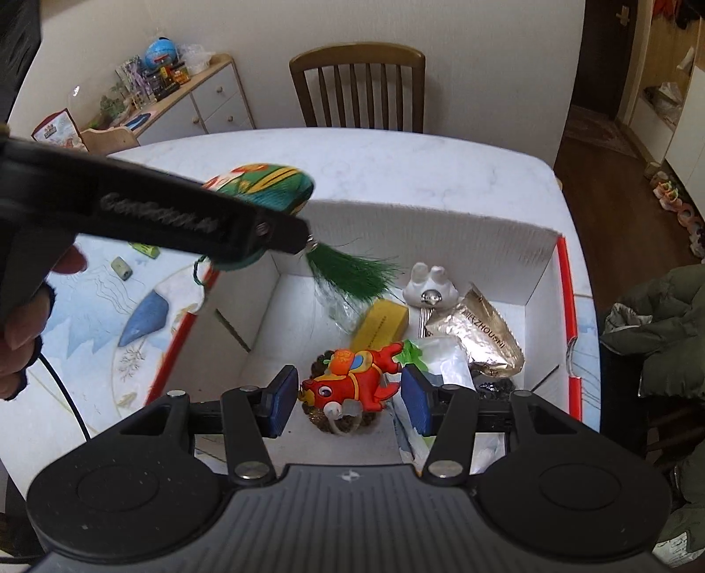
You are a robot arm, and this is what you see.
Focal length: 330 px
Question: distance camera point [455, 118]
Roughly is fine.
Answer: Point [455, 118] sits 1060 mm from the camera.

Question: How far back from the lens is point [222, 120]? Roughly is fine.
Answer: Along the camera's viewing axis, point [222, 120] is 1056 mm out.

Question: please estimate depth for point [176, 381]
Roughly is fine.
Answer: Seen from the camera, point [176, 381] lies at a depth of 214 mm.

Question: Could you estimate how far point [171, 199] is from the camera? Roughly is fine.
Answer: Along the camera's viewing axis, point [171, 199] is 74 mm out.

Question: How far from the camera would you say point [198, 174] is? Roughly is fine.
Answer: Seen from the camera, point [198, 174] lies at a depth of 532 mm.

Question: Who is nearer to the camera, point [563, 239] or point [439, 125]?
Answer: Of point [563, 239] and point [439, 125], the one in front from the camera's view is point [563, 239].

